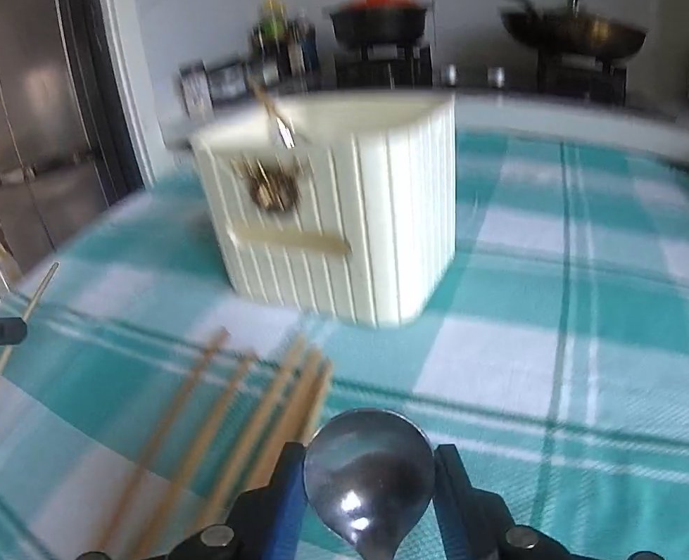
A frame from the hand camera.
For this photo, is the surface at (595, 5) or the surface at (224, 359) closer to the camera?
Going with the surface at (224, 359).
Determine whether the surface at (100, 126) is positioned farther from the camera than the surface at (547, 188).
yes
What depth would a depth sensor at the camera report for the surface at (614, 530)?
Around 14 cm.
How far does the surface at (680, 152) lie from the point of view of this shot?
About 50 cm from the camera.
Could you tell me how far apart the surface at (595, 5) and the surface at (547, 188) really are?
Straight line: 85 cm.
